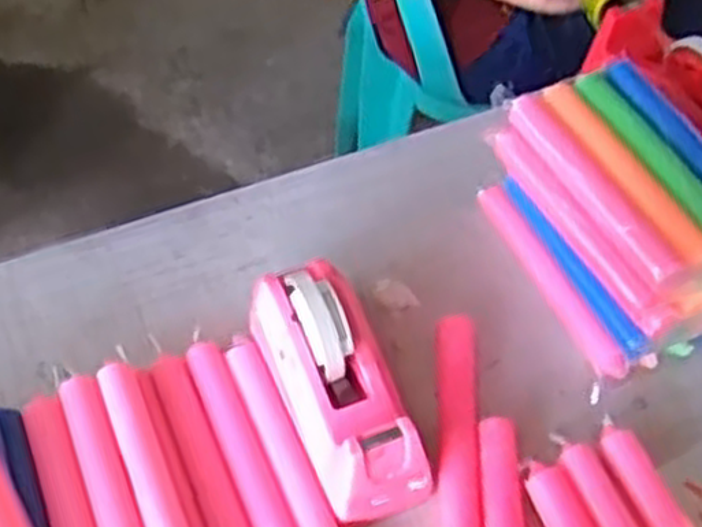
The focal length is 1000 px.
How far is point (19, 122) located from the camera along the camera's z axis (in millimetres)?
1873

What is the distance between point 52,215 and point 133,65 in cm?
41.5

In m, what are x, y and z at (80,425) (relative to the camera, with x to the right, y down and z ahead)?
(-0.195, 0.116, 0.709)

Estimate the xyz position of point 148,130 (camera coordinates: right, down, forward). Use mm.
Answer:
(-386, -252, 1893)

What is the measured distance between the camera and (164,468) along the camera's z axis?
0.695 m

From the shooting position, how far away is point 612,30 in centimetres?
93.7

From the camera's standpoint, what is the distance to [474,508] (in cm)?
70.1

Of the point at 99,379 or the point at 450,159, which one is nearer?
the point at 99,379

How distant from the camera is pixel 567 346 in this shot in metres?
0.811

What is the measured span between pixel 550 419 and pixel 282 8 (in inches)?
51.83

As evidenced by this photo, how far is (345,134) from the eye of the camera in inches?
68.73

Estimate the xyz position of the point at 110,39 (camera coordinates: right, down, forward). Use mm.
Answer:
(-506, -470, 2089)

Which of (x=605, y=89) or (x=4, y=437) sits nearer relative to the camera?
(x=4, y=437)

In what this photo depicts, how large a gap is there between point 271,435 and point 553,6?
528 mm

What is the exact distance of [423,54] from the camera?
1.357 meters

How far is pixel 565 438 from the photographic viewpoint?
0.751 meters

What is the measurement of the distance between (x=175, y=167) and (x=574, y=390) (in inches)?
48.82

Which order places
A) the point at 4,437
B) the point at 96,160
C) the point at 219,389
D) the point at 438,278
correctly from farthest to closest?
the point at 96,160
the point at 438,278
the point at 219,389
the point at 4,437

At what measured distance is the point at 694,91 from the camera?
2.856 feet

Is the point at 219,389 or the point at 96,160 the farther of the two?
the point at 96,160

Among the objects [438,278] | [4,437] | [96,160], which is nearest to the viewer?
[4,437]

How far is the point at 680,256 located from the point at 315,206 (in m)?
0.320

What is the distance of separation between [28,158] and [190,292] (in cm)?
114.8
